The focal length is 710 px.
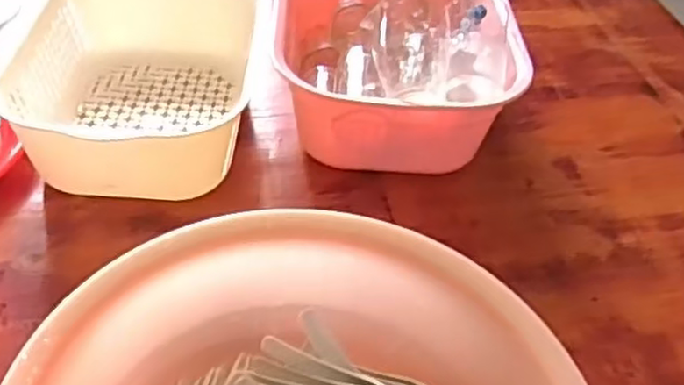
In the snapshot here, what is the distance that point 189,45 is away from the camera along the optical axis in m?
0.775

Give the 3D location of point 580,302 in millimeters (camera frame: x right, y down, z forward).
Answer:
(198, 91, 599)

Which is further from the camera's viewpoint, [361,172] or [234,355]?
[361,172]

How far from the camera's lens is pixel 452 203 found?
67.5 cm

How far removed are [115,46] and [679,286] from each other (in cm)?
60.2

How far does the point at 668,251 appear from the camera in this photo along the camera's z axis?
63.3cm

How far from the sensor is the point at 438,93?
630 millimetres

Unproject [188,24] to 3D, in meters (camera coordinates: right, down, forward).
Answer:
(-0.168, -0.184, 0.767)

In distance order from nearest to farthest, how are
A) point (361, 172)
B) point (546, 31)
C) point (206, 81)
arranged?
point (361, 172), point (206, 81), point (546, 31)

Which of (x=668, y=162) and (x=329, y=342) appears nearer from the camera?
(x=329, y=342)

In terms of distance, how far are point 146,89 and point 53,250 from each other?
0.236 m

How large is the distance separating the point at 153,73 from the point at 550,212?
1.459ft

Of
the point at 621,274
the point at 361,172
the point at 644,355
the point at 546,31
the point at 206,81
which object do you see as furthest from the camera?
the point at 546,31

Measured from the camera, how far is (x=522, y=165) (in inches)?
27.51

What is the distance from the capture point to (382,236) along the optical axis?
479 millimetres

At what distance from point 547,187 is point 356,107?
0.210 m

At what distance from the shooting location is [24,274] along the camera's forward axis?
1.847 feet

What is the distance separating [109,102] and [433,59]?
34.1 cm

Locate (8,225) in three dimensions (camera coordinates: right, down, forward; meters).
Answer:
(-0.287, 0.029, 0.594)

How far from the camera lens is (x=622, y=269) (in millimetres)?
623

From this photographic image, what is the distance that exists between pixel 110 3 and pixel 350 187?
1.074 ft

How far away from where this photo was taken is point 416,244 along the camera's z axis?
472 millimetres

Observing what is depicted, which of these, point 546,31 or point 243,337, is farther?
point 546,31
